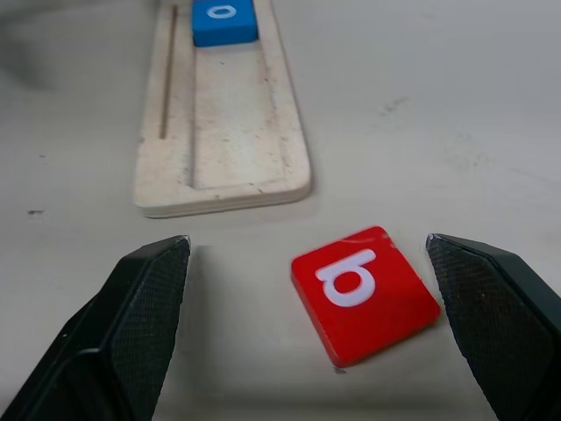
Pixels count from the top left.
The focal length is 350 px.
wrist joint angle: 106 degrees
1. Checking: how far is the surface at (525, 389) from the wooden tray at (254, 150)? I need it in inches.
4.0 inches
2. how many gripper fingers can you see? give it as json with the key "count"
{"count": 2}
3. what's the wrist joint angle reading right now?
the wrist joint angle is 106 degrees.
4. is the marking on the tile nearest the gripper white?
yes, the marking on it is white.
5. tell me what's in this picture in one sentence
a red tile with a white letter on it lies on a pale surface between two dark gripper fingers, with a blue block in a light wooden tray behind it.
